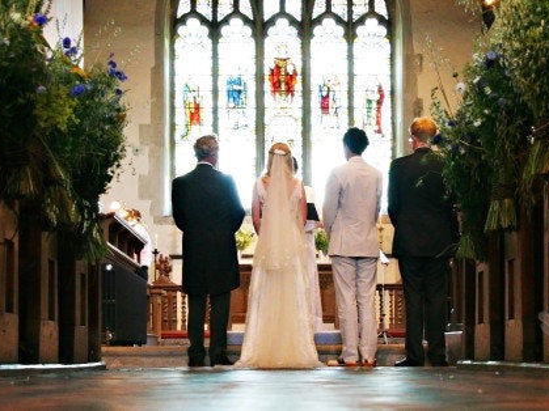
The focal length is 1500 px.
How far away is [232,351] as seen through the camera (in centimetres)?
1146

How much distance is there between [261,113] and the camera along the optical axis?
19.7 metres

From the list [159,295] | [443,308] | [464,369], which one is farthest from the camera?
[159,295]

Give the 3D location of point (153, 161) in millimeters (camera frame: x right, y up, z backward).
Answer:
(-1537, 560, -19115)

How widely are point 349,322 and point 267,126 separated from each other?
11.6 meters

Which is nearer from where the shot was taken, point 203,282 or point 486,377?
point 486,377

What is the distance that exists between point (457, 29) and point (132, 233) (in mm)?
8057

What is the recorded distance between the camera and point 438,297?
27.0 ft

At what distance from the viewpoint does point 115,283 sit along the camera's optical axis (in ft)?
35.8

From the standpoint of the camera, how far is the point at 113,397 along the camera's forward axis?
3.30 metres

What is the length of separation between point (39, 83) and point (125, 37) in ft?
43.3

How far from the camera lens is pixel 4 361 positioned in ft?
20.3

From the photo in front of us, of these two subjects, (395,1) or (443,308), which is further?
(395,1)

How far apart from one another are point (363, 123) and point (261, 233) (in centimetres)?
1084

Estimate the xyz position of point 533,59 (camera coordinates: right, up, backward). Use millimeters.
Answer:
(1144, 644, -6625)

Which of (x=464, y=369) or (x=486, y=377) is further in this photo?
(x=464, y=369)

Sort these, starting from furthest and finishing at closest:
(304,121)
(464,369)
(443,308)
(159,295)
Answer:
(304,121), (159,295), (443,308), (464,369)

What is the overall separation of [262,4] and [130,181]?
2.99m

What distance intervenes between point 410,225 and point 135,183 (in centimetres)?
1112

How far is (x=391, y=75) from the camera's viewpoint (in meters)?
19.7

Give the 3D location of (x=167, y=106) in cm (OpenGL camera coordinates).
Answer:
(-139, 128, -1943)

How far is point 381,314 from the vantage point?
1461cm

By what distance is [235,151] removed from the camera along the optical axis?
1961 cm
